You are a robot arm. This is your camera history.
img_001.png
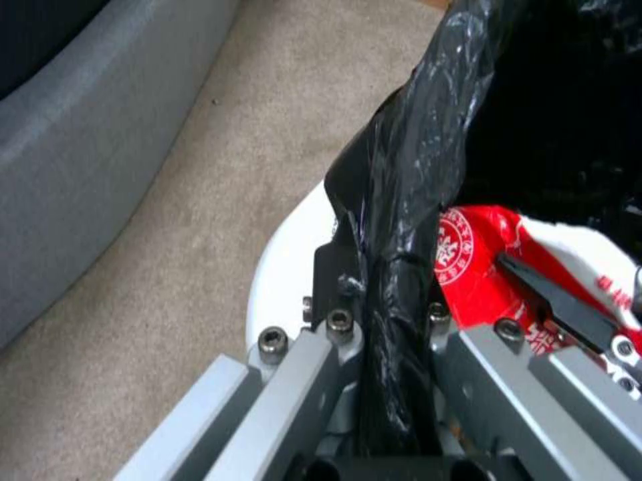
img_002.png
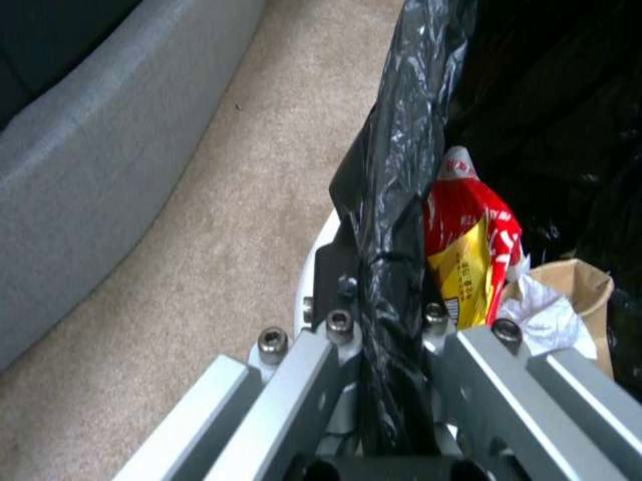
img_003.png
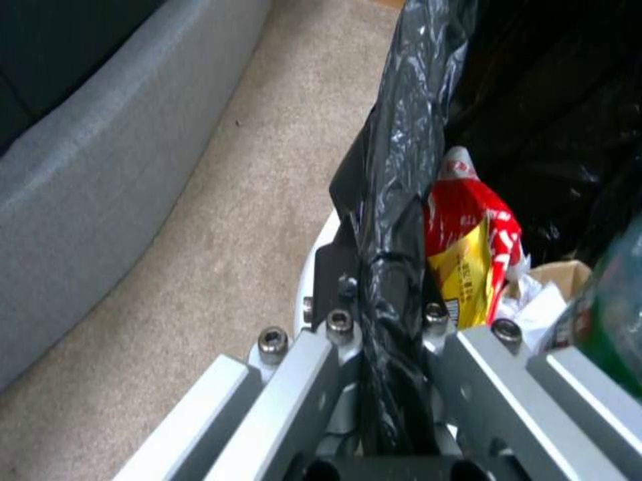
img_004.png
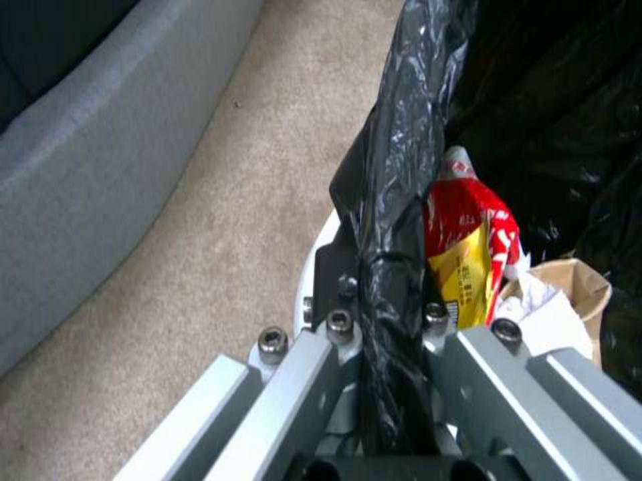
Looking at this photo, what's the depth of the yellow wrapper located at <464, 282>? About 192 mm
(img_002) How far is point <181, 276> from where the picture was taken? About 441 mm
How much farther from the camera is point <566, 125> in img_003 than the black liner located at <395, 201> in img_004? 125 mm
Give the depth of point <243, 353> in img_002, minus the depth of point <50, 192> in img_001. 84 mm
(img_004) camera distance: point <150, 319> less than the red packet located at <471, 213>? Nope
